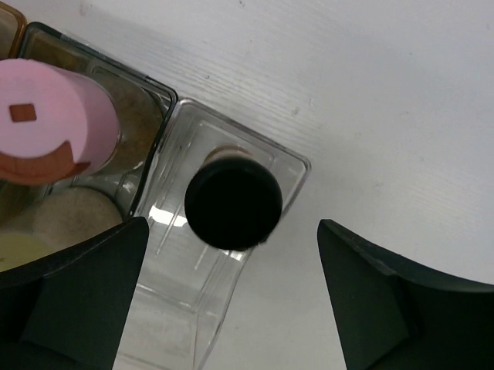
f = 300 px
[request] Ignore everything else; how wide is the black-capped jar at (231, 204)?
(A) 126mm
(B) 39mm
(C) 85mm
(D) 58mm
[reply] (B) 39mm
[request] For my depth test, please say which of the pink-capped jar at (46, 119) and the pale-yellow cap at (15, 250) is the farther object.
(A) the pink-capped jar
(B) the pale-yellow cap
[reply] (B) the pale-yellow cap
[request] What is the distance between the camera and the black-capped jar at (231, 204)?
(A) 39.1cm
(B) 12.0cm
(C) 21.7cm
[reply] (B) 12.0cm
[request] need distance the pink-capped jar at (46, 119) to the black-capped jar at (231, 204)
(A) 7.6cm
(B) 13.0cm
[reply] (A) 7.6cm
